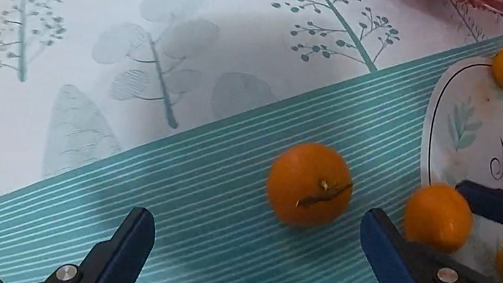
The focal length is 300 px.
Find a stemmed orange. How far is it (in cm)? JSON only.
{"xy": [309, 183], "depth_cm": 12.4}
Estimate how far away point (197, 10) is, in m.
0.186
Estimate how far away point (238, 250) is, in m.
0.145
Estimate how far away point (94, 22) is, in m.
0.179
